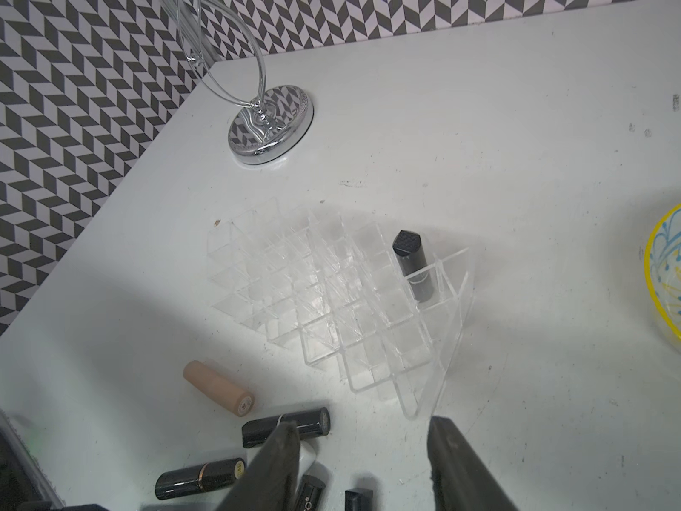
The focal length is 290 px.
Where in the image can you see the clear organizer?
[335, 301]

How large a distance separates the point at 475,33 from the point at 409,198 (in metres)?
0.29

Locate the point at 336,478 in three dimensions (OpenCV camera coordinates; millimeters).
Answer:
(-4, 159, 211)

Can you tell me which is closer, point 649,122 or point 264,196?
point 649,122

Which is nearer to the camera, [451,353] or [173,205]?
[451,353]

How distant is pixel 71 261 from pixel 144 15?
48.3cm

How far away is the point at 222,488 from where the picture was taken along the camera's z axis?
0.23 meters

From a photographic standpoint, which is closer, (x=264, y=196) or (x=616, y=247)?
(x=616, y=247)

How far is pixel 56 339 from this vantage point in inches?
16.08

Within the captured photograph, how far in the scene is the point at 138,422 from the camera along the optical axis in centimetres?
29.3

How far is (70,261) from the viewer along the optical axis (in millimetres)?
497

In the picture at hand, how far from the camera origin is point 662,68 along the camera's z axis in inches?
11.47

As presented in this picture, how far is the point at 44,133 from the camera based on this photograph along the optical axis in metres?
0.51

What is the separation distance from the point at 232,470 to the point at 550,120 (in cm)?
43.9

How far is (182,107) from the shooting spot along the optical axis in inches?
25.44

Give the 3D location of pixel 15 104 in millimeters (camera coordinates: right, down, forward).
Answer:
(-523, -224, 479)

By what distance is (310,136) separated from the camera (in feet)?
1.42

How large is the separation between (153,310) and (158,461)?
0.17 m
